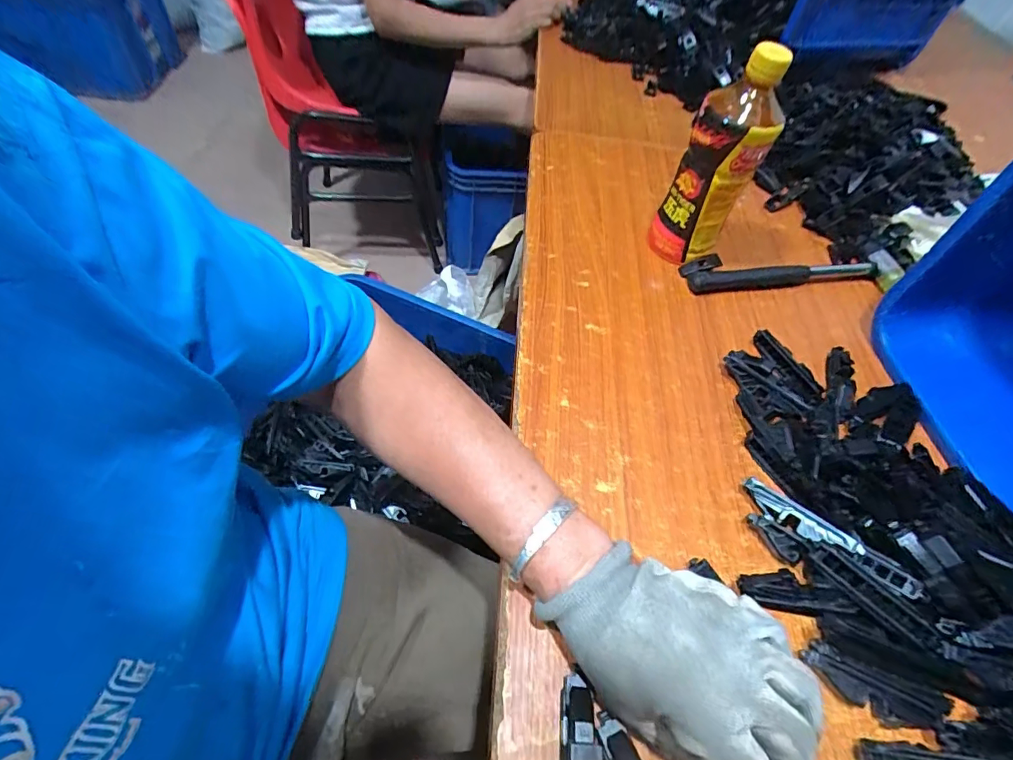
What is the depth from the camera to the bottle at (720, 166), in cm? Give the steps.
Edge pixels: (784, 45), (660, 256)
Actual size across the view: about 23.0 cm
Size in the image = sqrt((784 - 660)^2 + (256 - 45)^2) = 245 px
Focal length: about 490 px
Depth = focal length * actual size / size in the image = 490 * 23.0 / 245 = 46.0 cm
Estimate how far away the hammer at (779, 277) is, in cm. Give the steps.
Edge pixels: (681, 277), (876, 262)
Actual size across the view: about 20.7 cm
Size in the image = sqrt((876 - 681)^2 + (277 - 262)^2) = 196 px
Depth = focal length * actual size / size in the image = 490 * 20.7 / 196 = 51.8 cm
